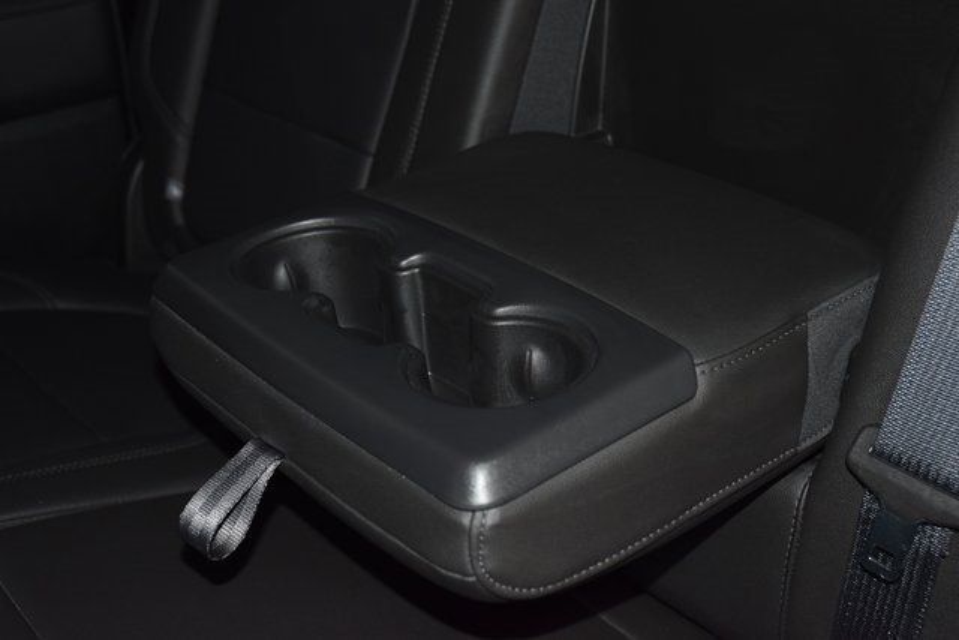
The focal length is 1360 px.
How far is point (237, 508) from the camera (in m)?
0.665
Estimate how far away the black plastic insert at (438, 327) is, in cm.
71.4
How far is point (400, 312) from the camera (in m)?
0.681
